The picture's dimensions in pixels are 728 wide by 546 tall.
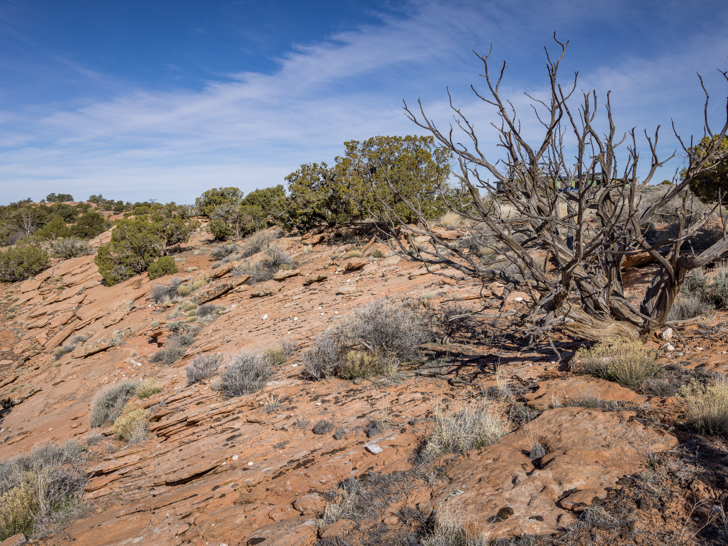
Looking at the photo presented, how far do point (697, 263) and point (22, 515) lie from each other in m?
8.09

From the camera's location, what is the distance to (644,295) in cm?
772

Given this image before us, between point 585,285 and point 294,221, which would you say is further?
point 294,221

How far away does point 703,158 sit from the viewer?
12.6ft

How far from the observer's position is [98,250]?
65.4ft

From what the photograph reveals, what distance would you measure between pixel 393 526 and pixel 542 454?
134 centimetres

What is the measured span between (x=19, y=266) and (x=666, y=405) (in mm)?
31454

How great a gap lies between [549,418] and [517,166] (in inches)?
105

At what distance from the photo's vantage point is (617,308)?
528 centimetres

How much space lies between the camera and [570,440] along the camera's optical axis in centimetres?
333

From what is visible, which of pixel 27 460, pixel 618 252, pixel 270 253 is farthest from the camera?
pixel 270 253

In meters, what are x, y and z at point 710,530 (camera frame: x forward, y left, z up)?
(2.25, -1.90, -1.41)

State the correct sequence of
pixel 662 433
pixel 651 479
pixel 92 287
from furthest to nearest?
pixel 92 287, pixel 662 433, pixel 651 479

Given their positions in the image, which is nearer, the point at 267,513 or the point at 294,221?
the point at 267,513

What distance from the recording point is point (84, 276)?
71.6ft

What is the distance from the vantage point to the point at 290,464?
422cm

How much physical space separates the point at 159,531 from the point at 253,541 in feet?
4.04

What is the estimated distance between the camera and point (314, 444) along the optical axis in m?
4.55

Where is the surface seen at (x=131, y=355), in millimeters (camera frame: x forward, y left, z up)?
(11494, 6850, -2416)

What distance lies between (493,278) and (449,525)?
3.15 meters

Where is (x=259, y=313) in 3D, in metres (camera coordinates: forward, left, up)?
(11.80, 3.15, -1.21)

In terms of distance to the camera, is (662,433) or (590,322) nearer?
(662,433)

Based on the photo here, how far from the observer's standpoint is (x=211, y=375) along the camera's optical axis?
768cm
